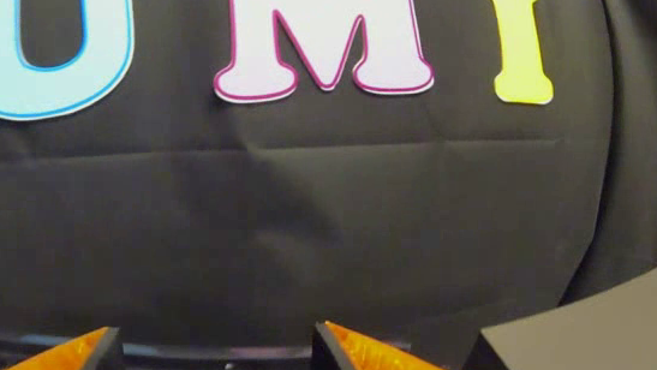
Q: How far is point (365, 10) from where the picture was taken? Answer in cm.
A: 53.1 cm
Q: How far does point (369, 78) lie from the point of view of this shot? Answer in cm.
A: 55.5 cm
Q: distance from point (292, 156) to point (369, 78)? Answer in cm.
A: 17.3 cm
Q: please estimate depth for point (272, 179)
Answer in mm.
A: 543 mm
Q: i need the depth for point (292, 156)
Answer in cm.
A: 54.4 cm
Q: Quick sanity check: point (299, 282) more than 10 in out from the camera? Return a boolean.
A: true
